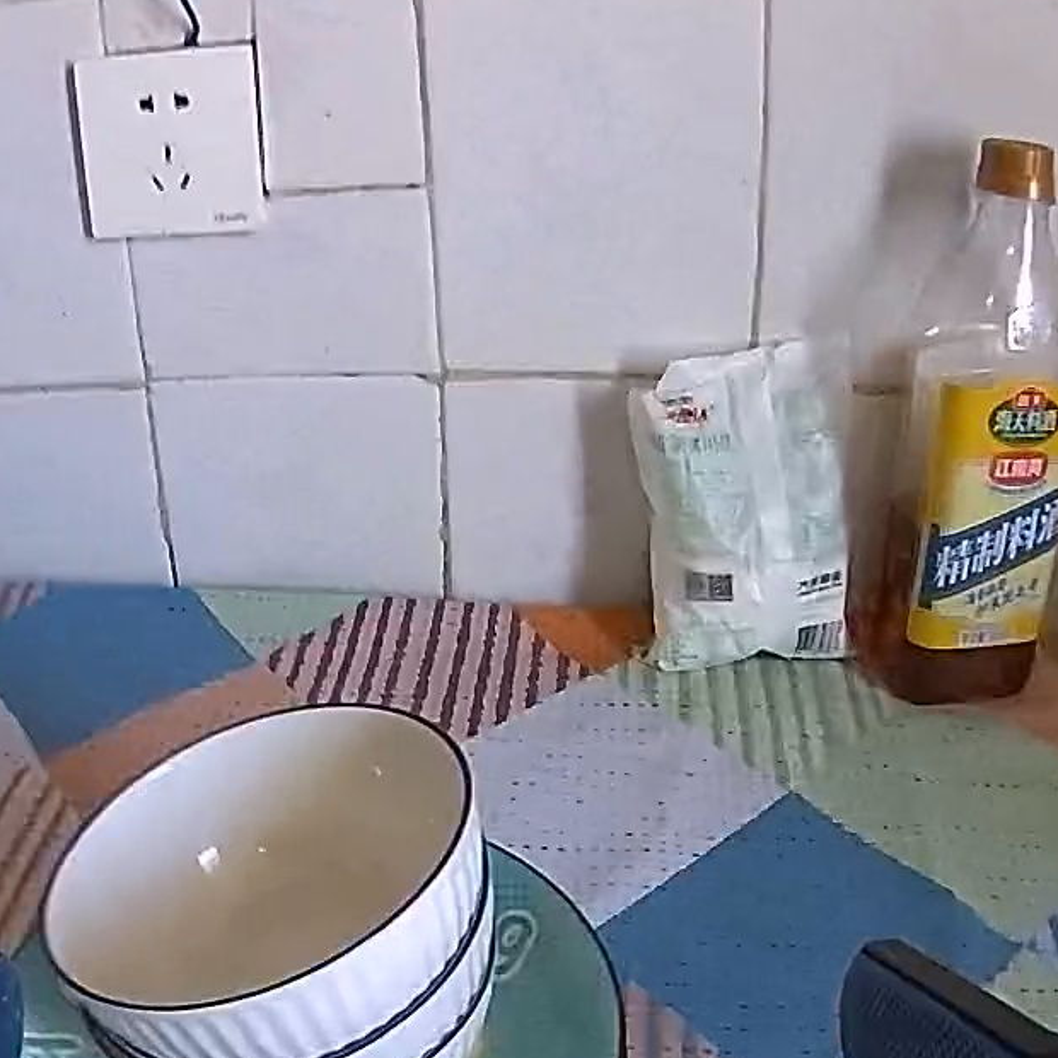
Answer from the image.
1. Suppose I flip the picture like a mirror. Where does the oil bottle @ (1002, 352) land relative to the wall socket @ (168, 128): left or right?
Left
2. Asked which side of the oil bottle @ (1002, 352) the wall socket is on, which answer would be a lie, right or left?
Right
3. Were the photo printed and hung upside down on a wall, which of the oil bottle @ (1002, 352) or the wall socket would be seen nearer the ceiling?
The oil bottle
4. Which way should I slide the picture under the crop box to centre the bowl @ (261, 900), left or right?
Right
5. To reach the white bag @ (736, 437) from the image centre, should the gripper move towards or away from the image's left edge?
Away from
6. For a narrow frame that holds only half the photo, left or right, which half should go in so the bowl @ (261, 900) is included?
Left
